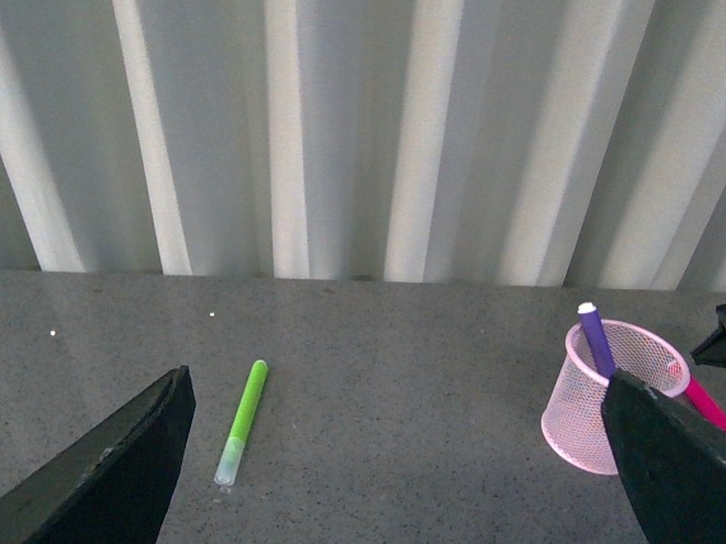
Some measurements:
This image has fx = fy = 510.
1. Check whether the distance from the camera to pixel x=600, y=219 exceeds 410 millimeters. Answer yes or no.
Yes
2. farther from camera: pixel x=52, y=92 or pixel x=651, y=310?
Pixel x=651, y=310
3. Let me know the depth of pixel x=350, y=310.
606 millimeters
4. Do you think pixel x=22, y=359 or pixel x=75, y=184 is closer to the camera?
Pixel x=22, y=359
